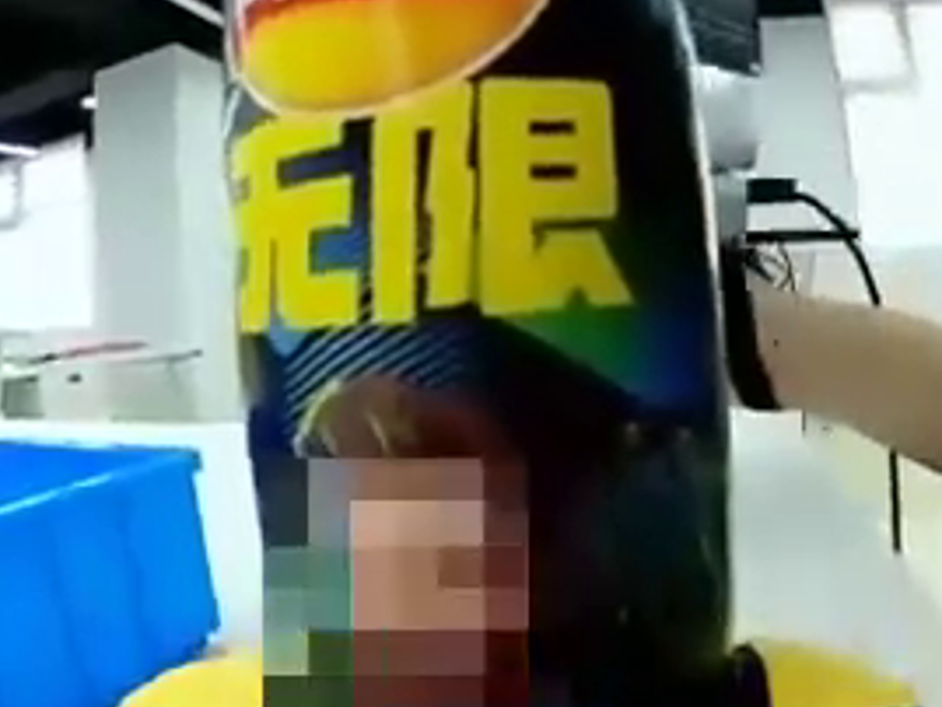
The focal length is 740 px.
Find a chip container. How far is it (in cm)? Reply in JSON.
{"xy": [478, 327], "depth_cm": 6.7}
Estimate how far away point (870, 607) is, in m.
0.226
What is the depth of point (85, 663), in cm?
17.7
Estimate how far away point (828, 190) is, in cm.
454.0
